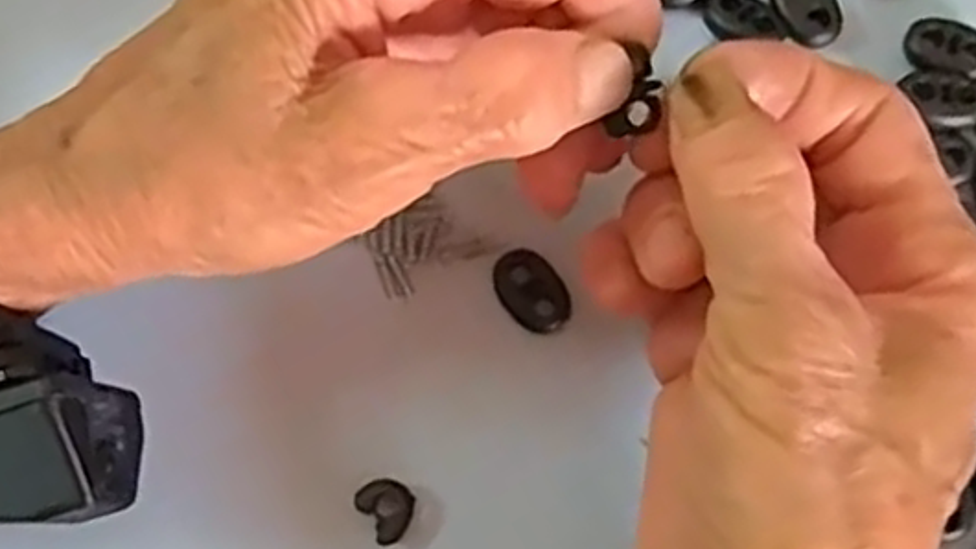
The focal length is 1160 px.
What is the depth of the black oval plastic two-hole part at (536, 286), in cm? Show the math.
Edge pixels: (504, 252), (559, 331)
Actual span: about 2.3 cm
Span in the image = sqrt((559 - 504)^2 + (331 - 252)^2) = 96 px
Distance from the camera = focal length * actual span / span in the image = 1160 * 2.3 / 96 = 27.8 cm
